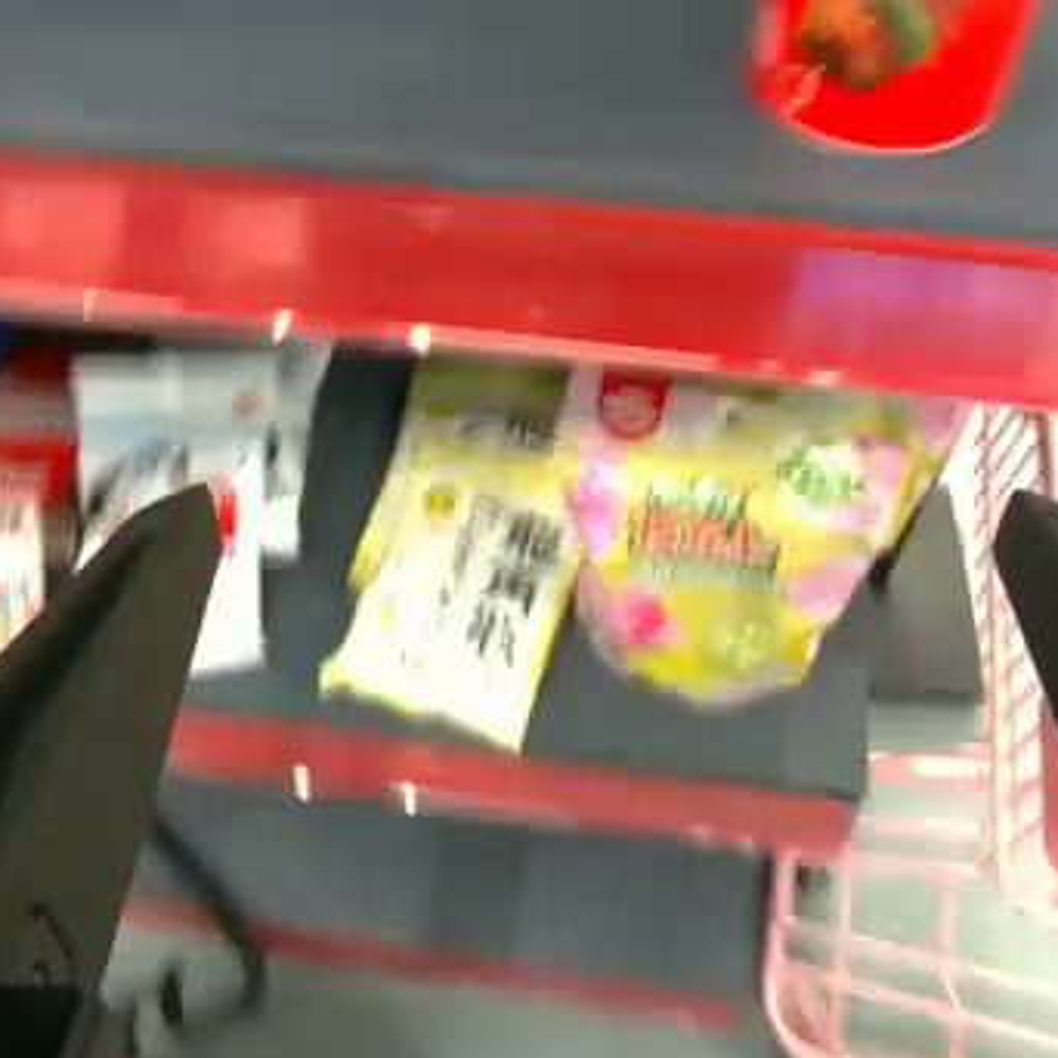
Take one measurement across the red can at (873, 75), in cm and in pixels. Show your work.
True span ≈ 6.0 cm
Edges: (753, 75), (1010, 75)
Apparent span = 1010 - 753 = 257 px
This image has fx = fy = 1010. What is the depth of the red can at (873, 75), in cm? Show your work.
Distance = focal length · true span / apparent span = 1010 · 6.0 / 257 = 23.6 cm
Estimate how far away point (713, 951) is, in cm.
94.9
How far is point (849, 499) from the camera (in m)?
0.505
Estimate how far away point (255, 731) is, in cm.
64.1
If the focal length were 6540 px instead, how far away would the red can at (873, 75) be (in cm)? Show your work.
Distance = focal length · true span / apparent span = 6540 · 6.0 / 257 = 152.7 cm
